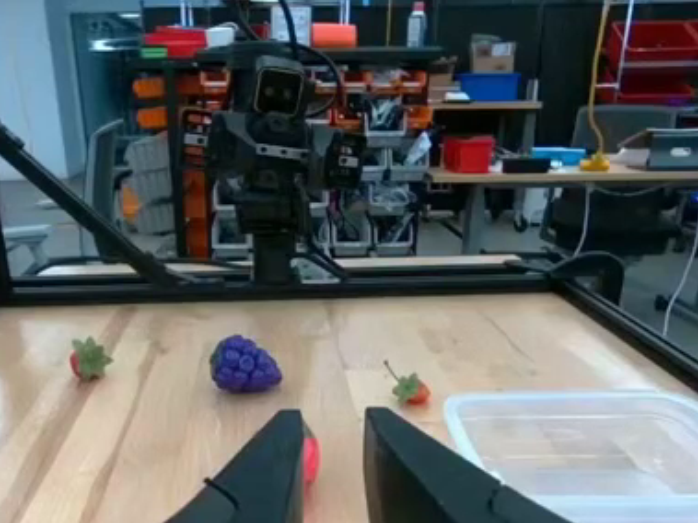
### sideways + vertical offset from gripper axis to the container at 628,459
Right: 24.7 cm and down: 18.3 cm.

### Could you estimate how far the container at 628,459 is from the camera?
43.0 cm.

